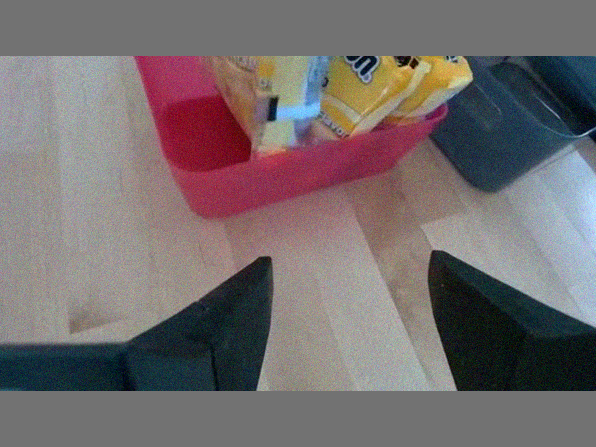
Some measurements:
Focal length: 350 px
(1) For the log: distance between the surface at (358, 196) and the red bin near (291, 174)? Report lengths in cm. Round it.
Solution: About 7 cm, straight-line.
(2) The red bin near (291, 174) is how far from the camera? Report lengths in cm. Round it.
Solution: The red bin near (291, 174) sits about 21 cm away.
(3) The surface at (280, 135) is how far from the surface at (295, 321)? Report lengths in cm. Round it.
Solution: It's about 11 cm.
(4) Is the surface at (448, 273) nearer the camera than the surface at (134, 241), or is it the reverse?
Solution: That's the surface at (448, 273).
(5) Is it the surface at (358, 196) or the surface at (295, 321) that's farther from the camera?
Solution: The surface at (358, 196) is further.
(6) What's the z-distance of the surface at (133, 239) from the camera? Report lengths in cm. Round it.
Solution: About 22 cm.
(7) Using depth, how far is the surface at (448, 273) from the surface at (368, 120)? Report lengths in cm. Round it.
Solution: I get 12 cm.
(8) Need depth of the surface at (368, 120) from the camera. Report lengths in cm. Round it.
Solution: Somewhere near 19 cm.
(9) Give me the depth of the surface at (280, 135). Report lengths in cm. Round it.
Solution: Depth: 18 cm.
